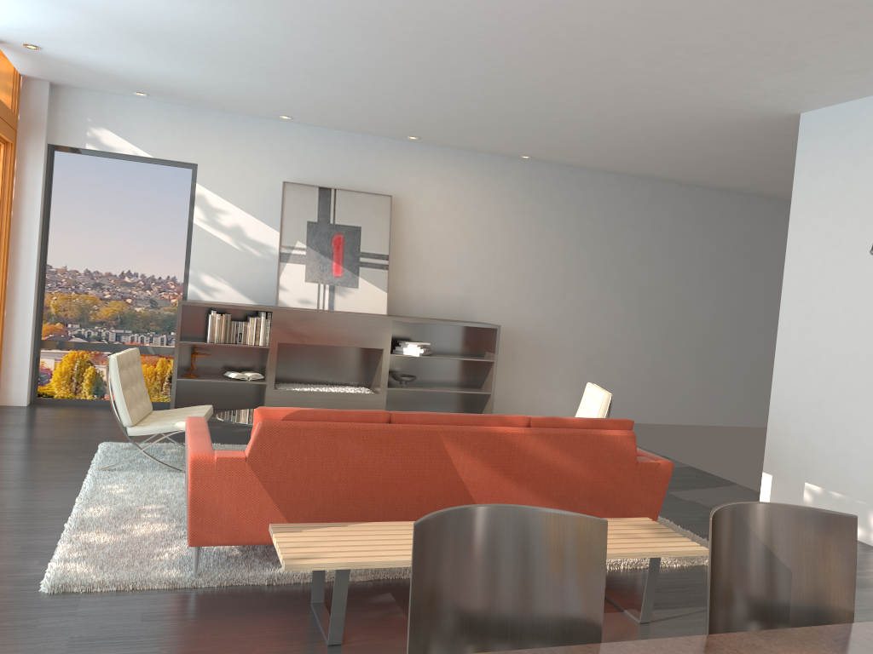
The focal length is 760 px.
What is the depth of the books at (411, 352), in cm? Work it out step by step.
Edge pixels: (392, 351), (431, 352)
True size: about 42.9 cm
Size in the image = sqrt((431 - 392)^2 + (352 - 351)^2) = 39 px
Distance = focal length * true size / size in the image = 760 * 42.9 / 39 = 836.0 cm
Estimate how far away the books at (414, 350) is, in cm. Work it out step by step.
Edge pixels: (394, 350), (430, 352)
True size: about 39.9 cm
Size in the image = sqrt((430 - 394)^2 + (352 - 350)^2) = 36 px
Distance = focal length * true size / size in the image = 760 * 39.9 / 36 = 842.3 cm
